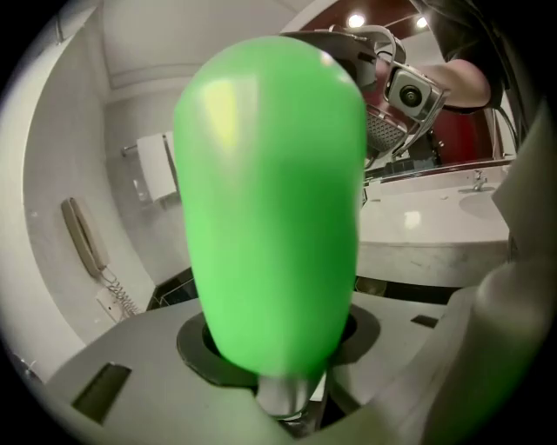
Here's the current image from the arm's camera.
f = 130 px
What depth would a depth sensor at the camera report for the spot at <304, 164>? Answer: 2.9 centimeters.
is the spot at <258, 165> behind the spot at <174, 209> depth-wise Answer: No.
Distance of the spot at <164, 156> relative to the spot at <174, 209>? Answer: 28.5 centimeters.
Report the depth value at the spot at <275, 146>. Answer: 2.8 centimeters.
Depth reading at the spot at <179, 250>? Answer: 61.4 centimeters.
Estimate how far from the lens the spot at <184, 295> is. Answer: 59.1 centimeters.
Judging from the image, how far is the spot at <258, 165> from the spot at <184, 295>? Answer: 90.4 centimeters.
